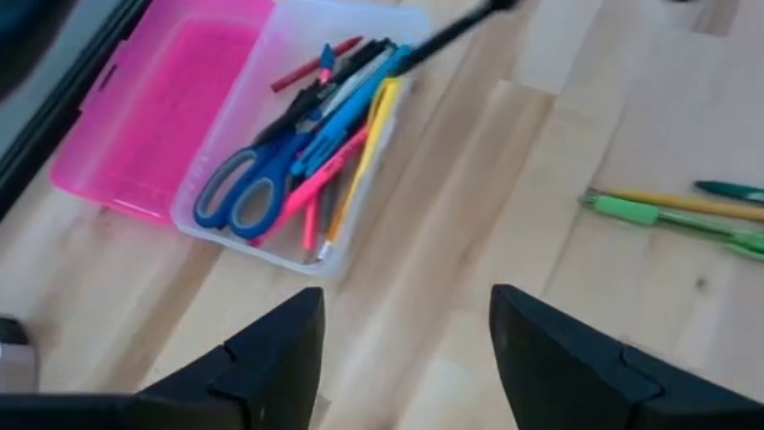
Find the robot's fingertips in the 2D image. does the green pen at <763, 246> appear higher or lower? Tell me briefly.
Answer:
In the 2D image, the green pen at <763, 246> appears higher than the robot's fingertips.
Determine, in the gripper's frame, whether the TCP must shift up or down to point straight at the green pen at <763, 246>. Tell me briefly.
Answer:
The gripper should go down.
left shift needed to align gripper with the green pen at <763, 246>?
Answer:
No
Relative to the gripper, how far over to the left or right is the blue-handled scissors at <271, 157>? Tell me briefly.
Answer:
I'd say 3.2 inches to the left.
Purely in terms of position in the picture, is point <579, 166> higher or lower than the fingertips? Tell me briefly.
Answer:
In the picture, point <579, 166> appears higher than the fingertips.
